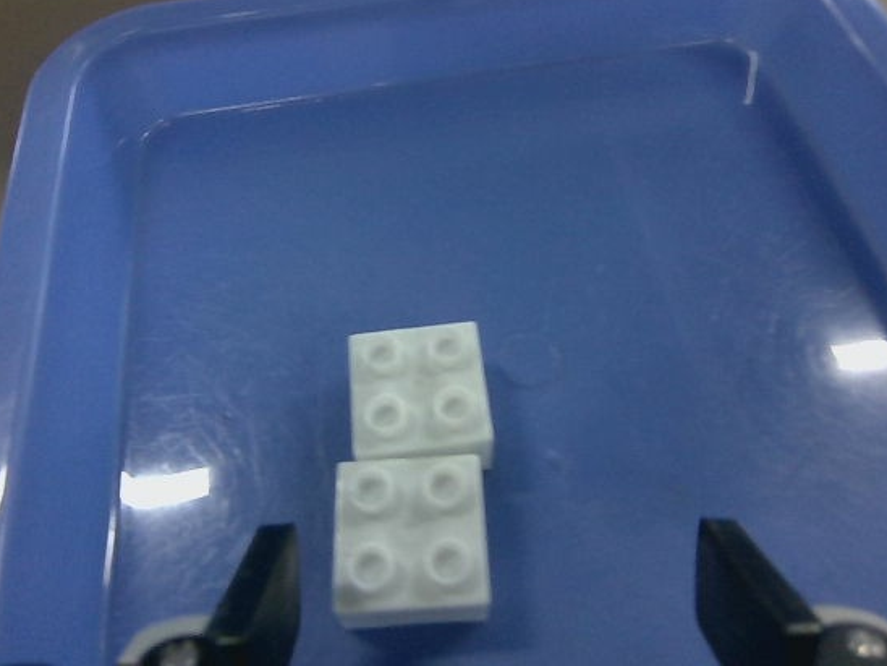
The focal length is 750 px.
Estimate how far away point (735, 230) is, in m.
0.228
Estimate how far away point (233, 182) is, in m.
0.244
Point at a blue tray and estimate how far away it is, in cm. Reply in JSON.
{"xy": [656, 159], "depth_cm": 24.4}
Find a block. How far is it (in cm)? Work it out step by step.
Pixel: (411, 561)
Opposite edges: (403, 458), (413, 623)
Size in the image = sqrt((413 - 403)**2 + (623 - 458)**2) = 165 px
Real size ~ 3.4 cm
Distance from the camera = focal length * real size / size in the image = 750 * 3.4 / 165 = 15.5 cm
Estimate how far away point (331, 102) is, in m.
0.264
